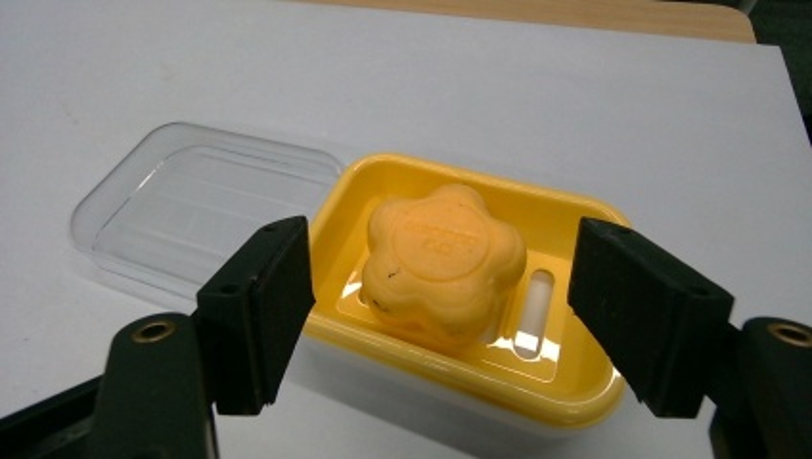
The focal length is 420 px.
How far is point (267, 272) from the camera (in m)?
0.07
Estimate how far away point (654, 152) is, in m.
0.24
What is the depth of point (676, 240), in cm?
20.4
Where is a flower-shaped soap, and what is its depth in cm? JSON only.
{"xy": [443, 268], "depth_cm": 14.9}
